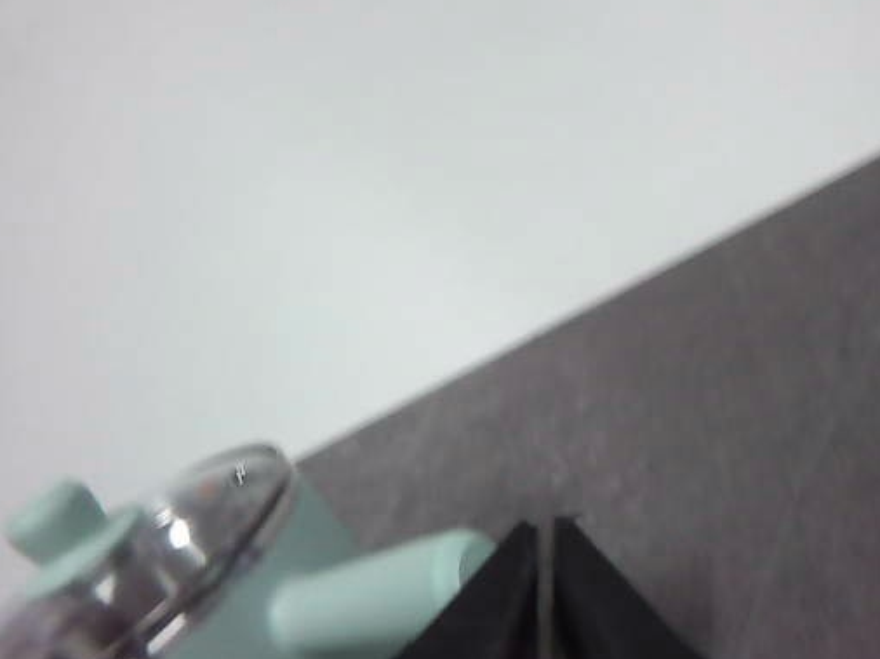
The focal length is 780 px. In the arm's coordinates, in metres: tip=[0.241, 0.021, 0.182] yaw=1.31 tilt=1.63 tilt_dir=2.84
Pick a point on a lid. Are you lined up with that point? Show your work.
Lid: pixel (138, 586)
Going straight down, the gripper lands: below the picture
Gap right in the picture ~ -0.177 m
Gap up in the picture ~ 0.140 m
Picture right, in the arm's axes = (cos(yaw), sin(yaw)) = (cos(1.31), sin(1.31)) = (0.258, 0.966)
Picture up, in the arm's axes = (-sin(yaw), cos(yaw)) = (-0.966, 0.258)
Move = gap right * picture right + gap up * picture up = -0.177 * (0.258, 0.966) + 0.140 * (-0.966, 0.258) = (-0.181, -0.135) m
Goal = tip + move = (0.241, 0.021) + (-0.181, -0.135) = (0.060, -0.114) m
Distance to move = sqrt((-0.181)**2 + (-0.135)**2) = 0.226 m
Lined up (within 0.02 m)? 0.226 >= 0.02, so no
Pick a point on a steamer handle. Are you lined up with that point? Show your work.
Steamer handle: pixel (381, 586)
Going straight down, the gripper lands: below the picture
Gap right in the picture ~ -0.084 m
Gap up in the picture ~ 0.105 m
Picture right, in the arm's axes = (cos(yaw), sin(yaw)) = (cos(1.31), sin(1.31)) = (0.258, 0.966)
Picture up, in the arm's axes = (-sin(yaw), cos(yaw)) = (-0.966, 0.258)
Move = gap right * picture right + gap up * picture up = -0.084 * (0.258, 0.966) + 0.105 * (-0.966, 0.258) = (-0.123, -0.054) m
Goal = tip + move = (0.241, 0.021) + (-0.123, -0.054) = (0.118, -0.033) m
Distance to move = sqrt((-0.123)**2 + (-0.054)**2) = 0.134 m
Lined up (within 0.02 m)? 0.134 >= 0.02, so no
